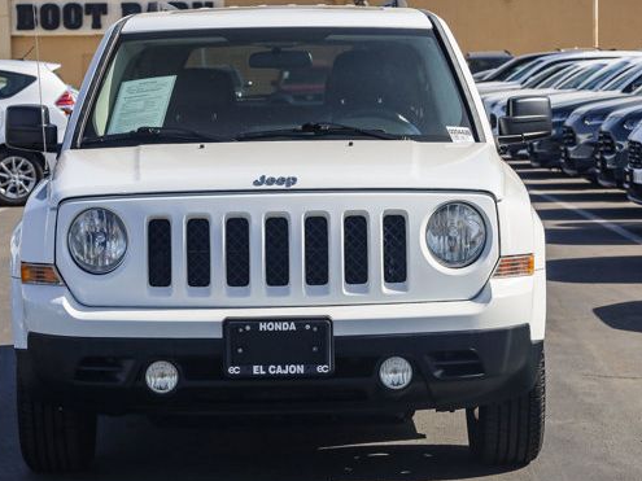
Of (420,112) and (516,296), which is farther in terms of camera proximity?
(420,112)

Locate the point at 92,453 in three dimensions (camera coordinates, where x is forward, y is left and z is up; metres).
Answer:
(6.34, 0.88, -0.82)

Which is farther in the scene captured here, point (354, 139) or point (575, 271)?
point (575, 271)

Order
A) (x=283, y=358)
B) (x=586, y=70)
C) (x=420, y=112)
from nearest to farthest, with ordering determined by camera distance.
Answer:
(x=283, y=358) < (x=420, y=112) < (x=586, y=70)

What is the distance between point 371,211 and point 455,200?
30 centimetres

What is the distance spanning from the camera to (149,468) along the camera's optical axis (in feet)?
21.2

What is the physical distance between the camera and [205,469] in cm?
643

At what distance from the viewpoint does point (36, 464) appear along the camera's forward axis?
20.4ft

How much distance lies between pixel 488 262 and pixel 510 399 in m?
0.62

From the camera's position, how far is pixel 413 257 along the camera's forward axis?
18.8 feet

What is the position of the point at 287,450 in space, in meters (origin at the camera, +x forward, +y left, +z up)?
(6.75, 0.14, -0.86)

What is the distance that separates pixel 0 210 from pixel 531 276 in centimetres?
1328

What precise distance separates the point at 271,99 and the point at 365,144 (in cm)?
70

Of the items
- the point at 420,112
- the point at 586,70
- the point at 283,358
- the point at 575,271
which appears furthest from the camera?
the point at 586,70

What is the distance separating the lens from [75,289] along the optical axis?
5759mm

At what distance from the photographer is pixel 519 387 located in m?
5.85

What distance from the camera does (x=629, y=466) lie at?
641cm

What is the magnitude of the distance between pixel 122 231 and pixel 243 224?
43cm

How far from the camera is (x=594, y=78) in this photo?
24.9 metres

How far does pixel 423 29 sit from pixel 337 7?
0.61 meters

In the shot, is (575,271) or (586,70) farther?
(586,70)

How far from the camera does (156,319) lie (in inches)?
221

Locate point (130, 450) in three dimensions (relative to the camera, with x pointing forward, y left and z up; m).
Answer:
(6.77, 0.78, -0.86)
